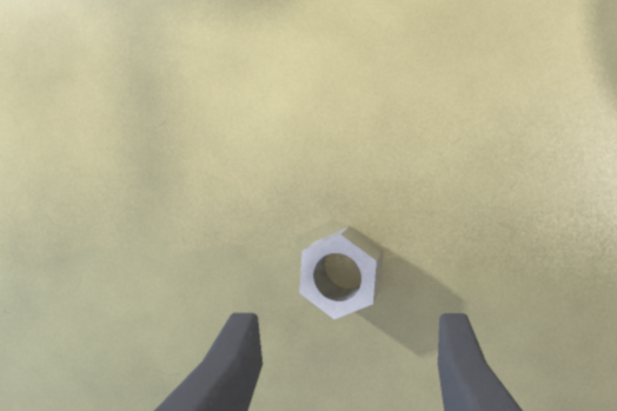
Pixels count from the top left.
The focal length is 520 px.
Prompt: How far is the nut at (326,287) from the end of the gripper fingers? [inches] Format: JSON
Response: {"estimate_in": 1.5}

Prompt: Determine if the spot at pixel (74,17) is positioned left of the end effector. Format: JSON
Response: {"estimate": true}

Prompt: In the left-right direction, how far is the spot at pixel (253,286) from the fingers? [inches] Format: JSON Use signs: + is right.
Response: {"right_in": -1.5}

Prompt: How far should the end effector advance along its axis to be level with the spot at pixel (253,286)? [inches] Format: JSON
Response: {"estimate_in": 1.9}

